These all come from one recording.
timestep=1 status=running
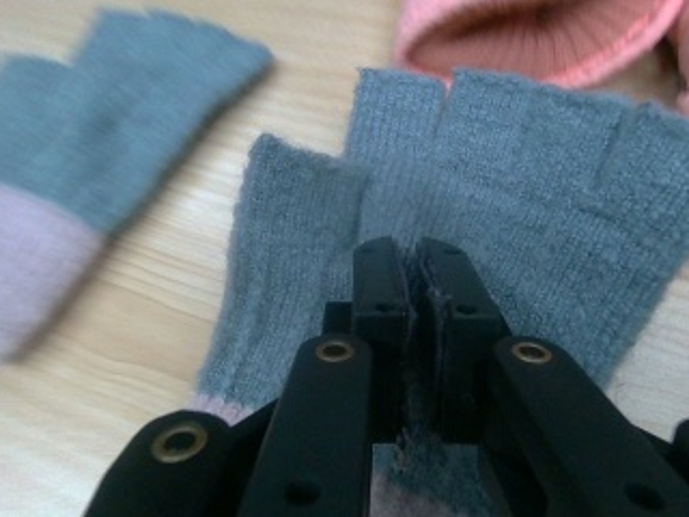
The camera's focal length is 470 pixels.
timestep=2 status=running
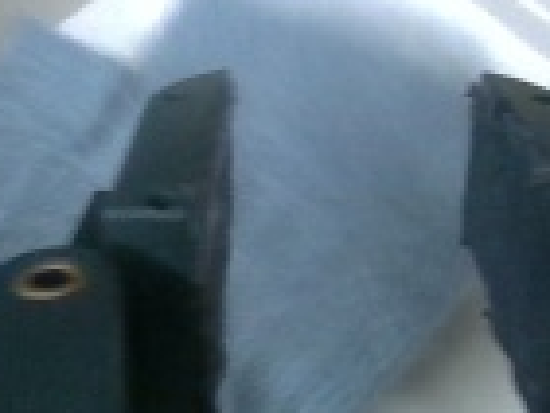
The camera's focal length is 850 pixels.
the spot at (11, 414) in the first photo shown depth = 14.8 cm.
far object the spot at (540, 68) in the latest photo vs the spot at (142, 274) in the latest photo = The spot at (540, 68) in the latest photo.
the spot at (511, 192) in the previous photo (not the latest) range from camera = 10.0 cm.
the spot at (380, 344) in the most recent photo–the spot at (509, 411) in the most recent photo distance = 3.0 cm.
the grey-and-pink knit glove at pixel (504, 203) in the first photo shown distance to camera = 10.1 cm.
